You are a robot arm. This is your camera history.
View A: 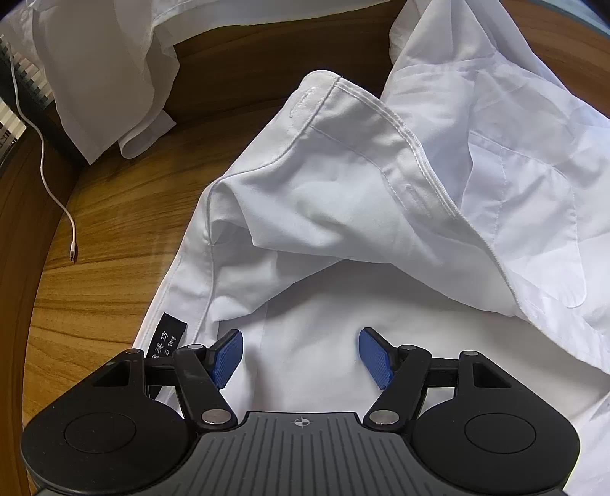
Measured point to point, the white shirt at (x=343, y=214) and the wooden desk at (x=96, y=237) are 283 mm apart.
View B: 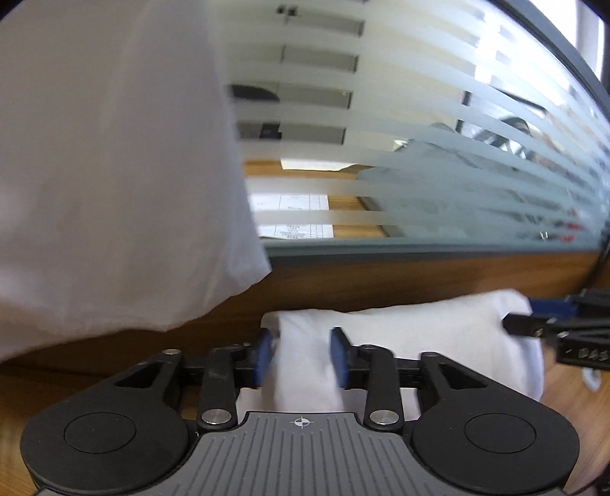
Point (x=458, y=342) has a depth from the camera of 182 mm.
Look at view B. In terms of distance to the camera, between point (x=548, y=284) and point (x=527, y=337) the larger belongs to point (x=548, y=284).
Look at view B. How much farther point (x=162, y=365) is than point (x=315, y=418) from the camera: 24 mm.
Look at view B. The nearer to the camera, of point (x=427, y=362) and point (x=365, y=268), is point (x=427, y=362).
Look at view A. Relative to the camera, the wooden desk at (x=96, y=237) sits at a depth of 255 mm.
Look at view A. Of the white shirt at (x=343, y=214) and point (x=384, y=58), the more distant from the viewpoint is point (x=384, y=58).
